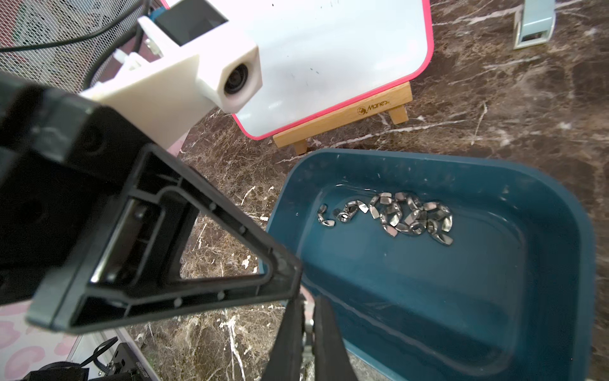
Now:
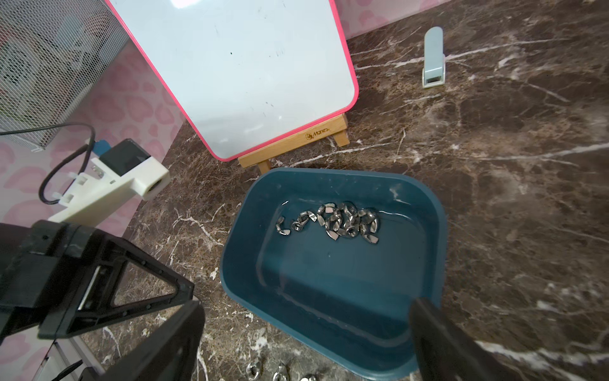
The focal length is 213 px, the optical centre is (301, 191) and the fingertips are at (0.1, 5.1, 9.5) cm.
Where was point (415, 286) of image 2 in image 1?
[511, 302]
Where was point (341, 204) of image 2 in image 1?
[400, 194]
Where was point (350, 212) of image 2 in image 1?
[415, 204]
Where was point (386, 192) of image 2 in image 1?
[472, 183]
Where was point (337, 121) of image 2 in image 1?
[401, 91]
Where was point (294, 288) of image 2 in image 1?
[343, 288]
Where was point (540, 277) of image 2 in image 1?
out of view
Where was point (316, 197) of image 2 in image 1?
[366, 185]
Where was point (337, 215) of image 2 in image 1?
[397, 207]
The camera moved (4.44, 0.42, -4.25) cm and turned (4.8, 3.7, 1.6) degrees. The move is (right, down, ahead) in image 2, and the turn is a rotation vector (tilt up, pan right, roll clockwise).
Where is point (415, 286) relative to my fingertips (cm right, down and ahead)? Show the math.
Match in image 1: (511, 302)
Lens distortion: small
With the camera's turn undone = (511, 302) rotated by (-4.8, -3.7, -1.6) degrees = (497, 312)
Disparity in x = 497 - 415 = 82 px
Pixels from centre = 497 - 301 = 196 px
Depth = (focal length * move right - pixels from centre * move ahead) / disparity = (213 * 4.44 - 196 * (-4.25)) / 82 = (945.72 - (-833)) / 82 = 1778.72 / 82 = 21.7 cm
Right of the camera ~ 11.6 cm
Down from the camera ~ 9.0 cm
Offset = (right, down, depth) - fingertips = (11.6, 9.0, 21.7) - (0.1, 5.1, 9.5) = (11.5, 3.9, 12.2) cm
If I closed now, would that point be between the fingertips? no
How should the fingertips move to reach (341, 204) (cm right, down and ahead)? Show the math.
Match in image 1: (400, 194)
Lens distortion: small
With the camera's turn undone = (400, 194) rotated by (-4.8, -3.7, -1.6) degrees = (384, 209)
Disparity in x = 384 - 341 = 43 px
Pixels from centre = 384 - 301 = 83 px
Depth = (focal length * move right - pixels from centre * move ahead) / disparity = (213 * 4.44 - 83 * (-4.25)) / 43 = (945.72 - (-352.75)) / 43 = 1298.47 / 43 = 30.2 cm
Right of the camera ~ 5.6 cm
Down from the camera ~ 1.7 cm
Offset = (right, down, depth) - fingertips = (5.6, 1.7, 30.2) - (0.1, 5.1, 9.5) = (5.5, -3.4, 20.7) cm
If I closed now, would that point be between the fingertips? no
